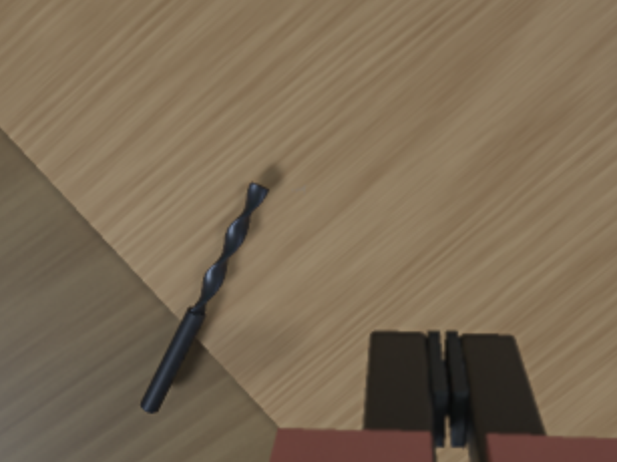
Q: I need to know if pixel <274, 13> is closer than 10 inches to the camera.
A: Yes
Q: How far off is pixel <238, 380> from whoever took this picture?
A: 7.9 inches
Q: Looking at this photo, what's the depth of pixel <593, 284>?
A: 7.4 inches
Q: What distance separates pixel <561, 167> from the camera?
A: 7.2 inches
